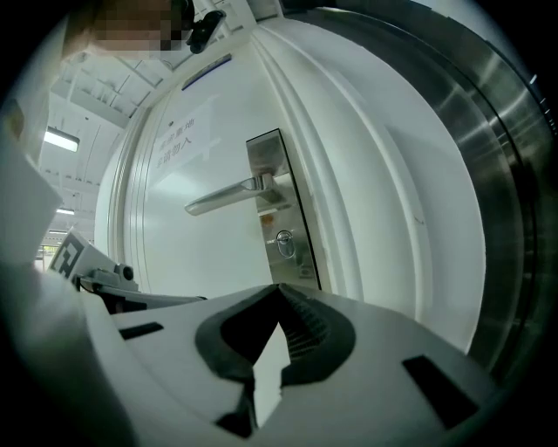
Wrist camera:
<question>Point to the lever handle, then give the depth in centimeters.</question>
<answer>column 231, row 196, 15 cm</answer>
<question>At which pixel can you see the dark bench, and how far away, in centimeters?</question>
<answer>I can't answer that: there isn't a dark bench in the photo.</answer>
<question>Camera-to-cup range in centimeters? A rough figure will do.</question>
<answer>I can't see the cup here.</answer>
